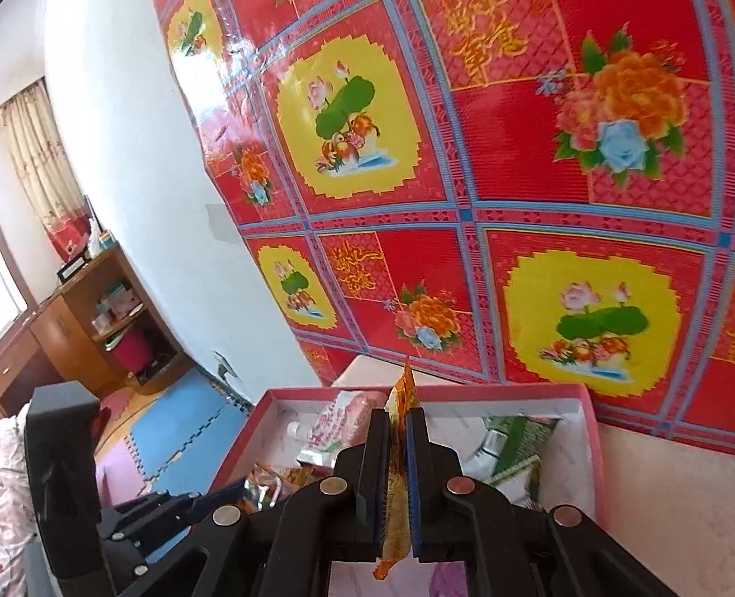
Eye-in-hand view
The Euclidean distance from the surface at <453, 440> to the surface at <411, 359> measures 9.5 cm.
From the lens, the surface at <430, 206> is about 20.4 cm away.
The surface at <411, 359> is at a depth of 31.5 cm.
